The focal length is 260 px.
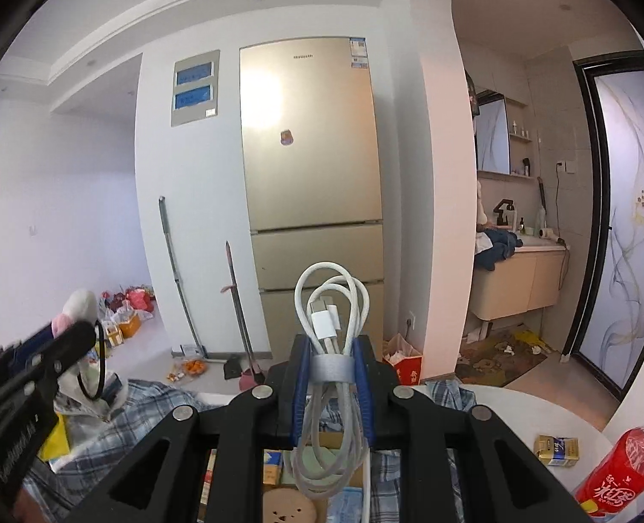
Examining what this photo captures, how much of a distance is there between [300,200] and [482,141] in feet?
4.710

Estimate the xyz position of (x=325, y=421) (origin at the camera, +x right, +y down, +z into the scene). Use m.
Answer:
(0.004, 0.264, 0.375)

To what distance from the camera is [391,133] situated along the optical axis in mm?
1397

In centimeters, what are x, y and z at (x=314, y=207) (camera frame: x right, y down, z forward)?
(-2.7, -20.6, 98.5)

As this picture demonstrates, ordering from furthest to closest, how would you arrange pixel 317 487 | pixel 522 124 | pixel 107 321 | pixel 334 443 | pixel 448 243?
pixel 107 321
pixel 522 124
pixel 448 243
pixel 334 443
pixel 317 487

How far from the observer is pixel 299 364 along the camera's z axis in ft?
0.310

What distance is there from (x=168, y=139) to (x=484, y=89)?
2.127 meters

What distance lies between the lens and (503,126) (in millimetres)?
1327

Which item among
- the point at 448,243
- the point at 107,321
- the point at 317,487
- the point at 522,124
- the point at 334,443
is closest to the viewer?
the point at 317,487

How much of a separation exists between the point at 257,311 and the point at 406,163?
4.204 feet

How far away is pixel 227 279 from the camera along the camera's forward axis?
5.210 feet

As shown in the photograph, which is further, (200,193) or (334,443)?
(200,193)

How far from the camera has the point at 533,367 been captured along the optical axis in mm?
1220

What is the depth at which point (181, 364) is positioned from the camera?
1.632 metres

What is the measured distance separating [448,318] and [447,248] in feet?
1.239

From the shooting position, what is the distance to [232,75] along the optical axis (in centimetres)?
124.3

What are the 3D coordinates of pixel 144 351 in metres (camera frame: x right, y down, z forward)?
(-1.552, 0.754, 1.790)

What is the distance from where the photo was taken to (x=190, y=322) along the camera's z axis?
5.424 ft

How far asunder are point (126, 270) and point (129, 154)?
1504 mm

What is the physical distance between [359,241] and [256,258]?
0.415 meters

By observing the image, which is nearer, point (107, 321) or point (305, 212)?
point (305, 212)

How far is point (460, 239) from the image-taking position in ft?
3.628

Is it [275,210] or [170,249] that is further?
[170,249]
